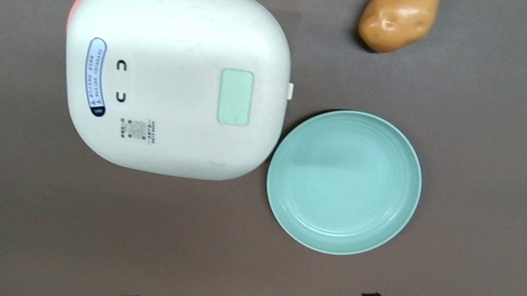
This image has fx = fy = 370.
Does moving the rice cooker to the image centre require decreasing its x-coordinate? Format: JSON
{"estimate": "no"}
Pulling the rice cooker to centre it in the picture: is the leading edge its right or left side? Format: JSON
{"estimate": "right"}
